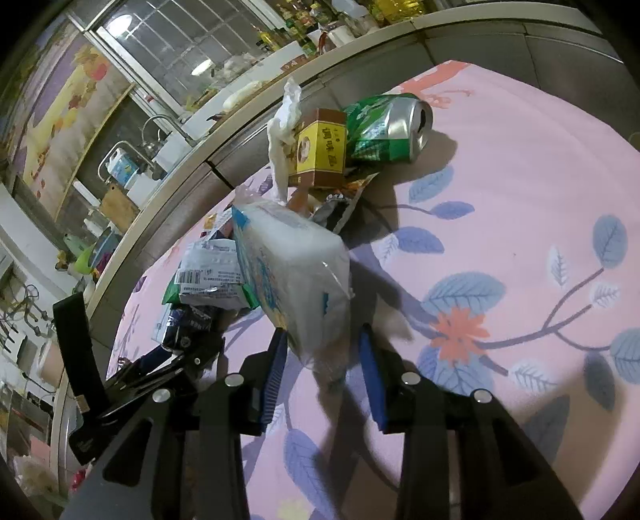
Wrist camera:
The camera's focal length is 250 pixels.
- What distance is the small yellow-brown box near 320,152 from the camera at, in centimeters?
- roughly 15.1 cm
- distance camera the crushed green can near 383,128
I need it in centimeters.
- roughly 14.4 cm
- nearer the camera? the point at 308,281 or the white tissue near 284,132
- the point at 308,281
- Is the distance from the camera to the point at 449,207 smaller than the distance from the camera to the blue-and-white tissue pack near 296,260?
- no
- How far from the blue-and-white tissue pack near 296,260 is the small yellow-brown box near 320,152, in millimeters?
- roughly 96 mm
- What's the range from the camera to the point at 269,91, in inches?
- roughly 19.2 in
